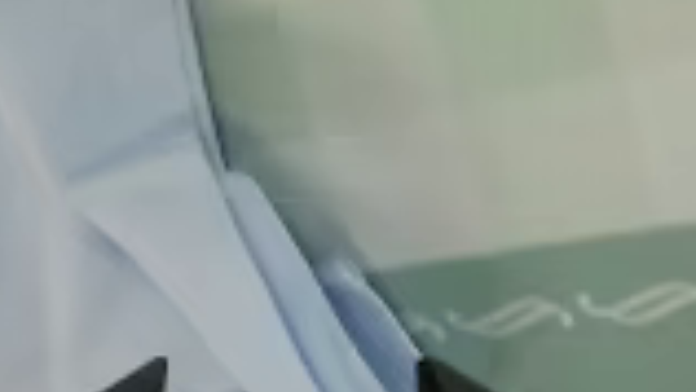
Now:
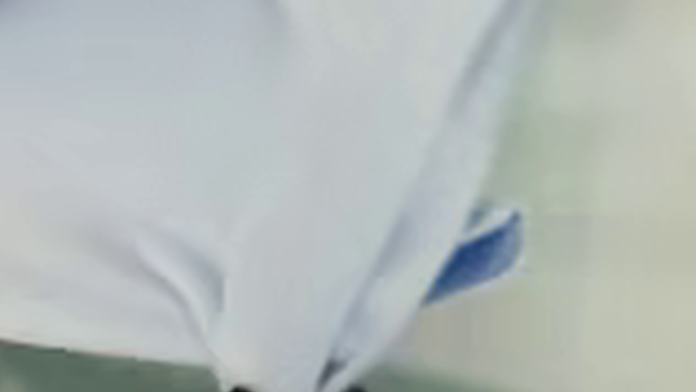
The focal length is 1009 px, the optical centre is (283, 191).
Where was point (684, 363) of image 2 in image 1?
[483, 210]
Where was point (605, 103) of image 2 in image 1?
out of view
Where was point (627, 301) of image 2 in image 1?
[407, 169]
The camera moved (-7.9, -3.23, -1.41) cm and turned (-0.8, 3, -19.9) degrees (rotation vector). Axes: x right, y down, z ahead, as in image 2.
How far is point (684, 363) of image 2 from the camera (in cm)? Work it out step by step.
Match in image 1: (483, 210)
Lens distortion: small
Without the rotation = (483, 210) rotated by (0.8, -3, 19.9) degrees = (414, 253)
Shift in x = 414 - 684 = -270 px
Pixels from centre = 414 - 283 = 131 px
Depth = (focal length * move right - pixels from centre * move ahead) / shift = (1009 * (-7.9) - 131 * (-1.41)) / (-270) = (-7971.1 - (-184.71)) / (-270) = -7786.39 / (-270) = 28.8 cm
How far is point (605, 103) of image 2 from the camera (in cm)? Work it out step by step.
Match in image 1: out of view, so can't triangulate
Estimated depth ≈ 28.0 cm
